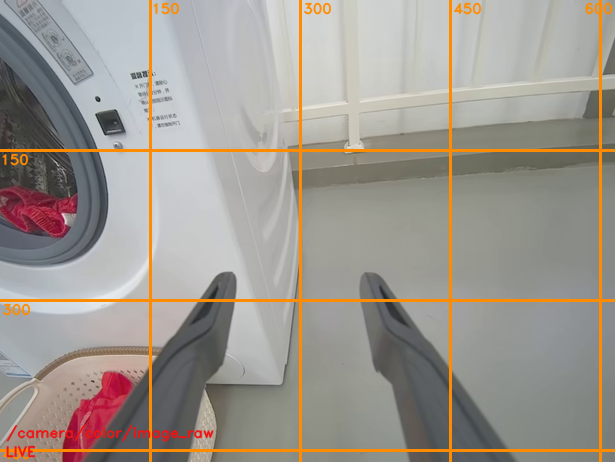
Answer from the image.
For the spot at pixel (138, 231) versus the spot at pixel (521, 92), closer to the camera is the spot at pixel (138, 231).
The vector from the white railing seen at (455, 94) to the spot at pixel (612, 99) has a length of 57.3 centimeters.
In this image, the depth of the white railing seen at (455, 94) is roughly 105.5 centimeters.
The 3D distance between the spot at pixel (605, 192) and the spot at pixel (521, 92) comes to 40.4 centimeters.
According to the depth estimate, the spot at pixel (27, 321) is 46.2 centimeters from the camera.
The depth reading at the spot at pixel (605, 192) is 87.7 centimeters.
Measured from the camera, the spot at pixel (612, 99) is 110.0 centimeters away.
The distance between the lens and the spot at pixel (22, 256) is 40.8 centimeters.
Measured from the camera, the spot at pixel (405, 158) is 107.2 centimeters away.
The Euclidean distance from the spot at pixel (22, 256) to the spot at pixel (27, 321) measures 12.9 centimeters.
